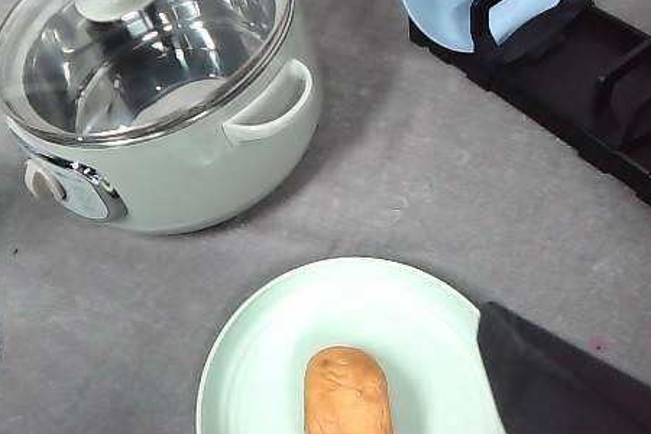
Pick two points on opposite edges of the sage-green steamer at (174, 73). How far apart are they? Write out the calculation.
Physical span ≈ 22.5 cm
Opposite edges: (9, 129), (303, 31)
Span in pixels = sqrt((303 - 9)^2 + (129 - 31)^2) = 310 px
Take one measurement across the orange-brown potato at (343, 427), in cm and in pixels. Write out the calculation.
Physical span ≈ 5.0 cm
Opposite edges: (306, 429), (392, 426)
Span in pixels = sqrt((392 - 306)^2 + (429 - 426)^2) = 86 px
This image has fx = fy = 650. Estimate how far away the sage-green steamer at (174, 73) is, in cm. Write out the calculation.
Depth = focal length * physical span / span in pixels = 650 * 22.5 / 310 = 47.2 cm
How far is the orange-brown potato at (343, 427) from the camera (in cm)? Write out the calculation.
Depth = focal length * physical span / span in pixels = 650 * 5.0 / 86 = 37.8 cm
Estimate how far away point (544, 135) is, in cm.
50.9
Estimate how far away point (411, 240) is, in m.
0.485
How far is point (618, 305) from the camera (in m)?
0.423
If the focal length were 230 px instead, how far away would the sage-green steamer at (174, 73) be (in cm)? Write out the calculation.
Depth = focal length * physical span / span in pixels = 230 * 22.5 / 310 = 16.7 cm
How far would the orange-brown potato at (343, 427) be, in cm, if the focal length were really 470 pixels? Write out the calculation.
Depth = focal length * physical span / span in pixels = 470 * 5.0 / 86 = 27.3 cm
